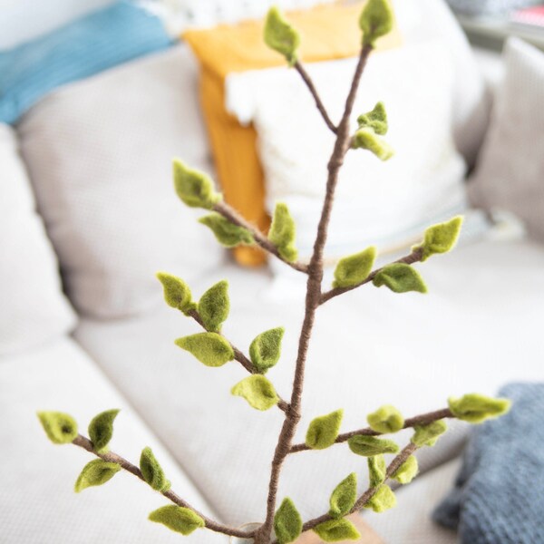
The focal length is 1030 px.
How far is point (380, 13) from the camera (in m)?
0.686
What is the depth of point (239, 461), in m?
1.216
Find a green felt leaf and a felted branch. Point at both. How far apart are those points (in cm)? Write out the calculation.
Green felt leaf: at (478, 407), depth ≈ 73.3 cm
Felted branch: at (168, 494), depth ≈ 82.6 cm
Difference in the image plane ≈ 24.4 cm
Depth difference = 82.6 - 73.3 = 9.3 cm
Distance = sqrt(difference in the image plane^2 + depth difference^2) = sqrt(24.4^2 + 9.3^2) = 26.1 cm
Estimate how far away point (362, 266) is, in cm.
75.6
